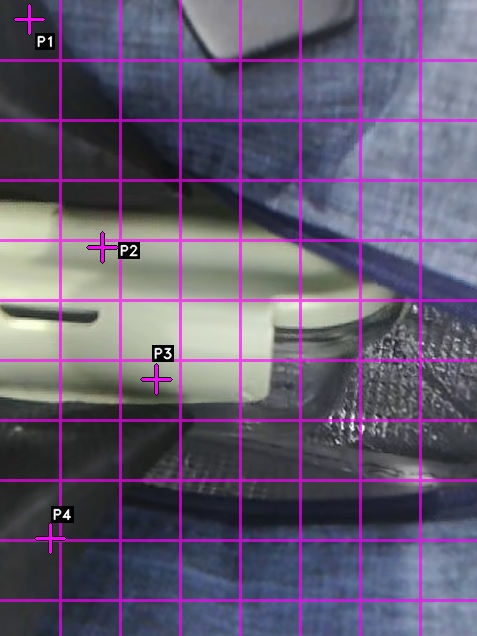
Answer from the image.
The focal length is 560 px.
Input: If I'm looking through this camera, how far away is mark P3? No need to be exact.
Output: It's about 104 mm away.
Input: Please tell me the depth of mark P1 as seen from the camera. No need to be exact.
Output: It's 68 mm away.
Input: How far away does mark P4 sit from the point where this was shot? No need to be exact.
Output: Roughly 72 mm from the viewpoint.
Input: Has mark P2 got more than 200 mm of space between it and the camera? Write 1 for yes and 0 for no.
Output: 0
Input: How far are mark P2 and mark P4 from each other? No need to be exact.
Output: About 54 mm, straight-line.
